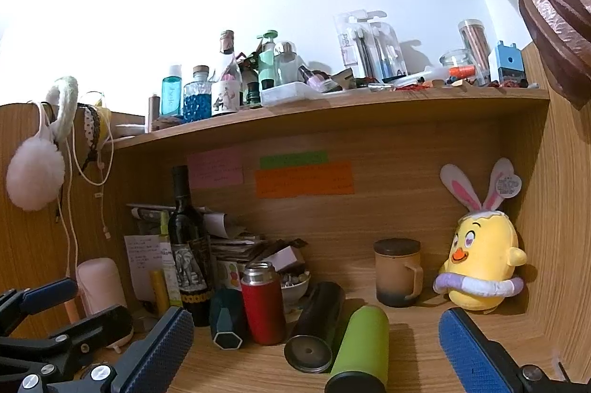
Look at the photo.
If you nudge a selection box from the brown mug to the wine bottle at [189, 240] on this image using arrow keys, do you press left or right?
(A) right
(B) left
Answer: B
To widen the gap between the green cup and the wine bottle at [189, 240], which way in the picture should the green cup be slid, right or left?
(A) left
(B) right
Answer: B
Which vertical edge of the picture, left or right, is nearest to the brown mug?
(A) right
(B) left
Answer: A
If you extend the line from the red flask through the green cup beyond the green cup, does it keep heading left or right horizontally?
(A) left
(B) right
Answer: B
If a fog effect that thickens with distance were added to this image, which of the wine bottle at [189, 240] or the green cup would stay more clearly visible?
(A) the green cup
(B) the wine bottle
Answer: A
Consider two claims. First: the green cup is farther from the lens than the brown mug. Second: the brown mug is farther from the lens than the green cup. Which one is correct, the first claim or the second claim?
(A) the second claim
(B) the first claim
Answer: A
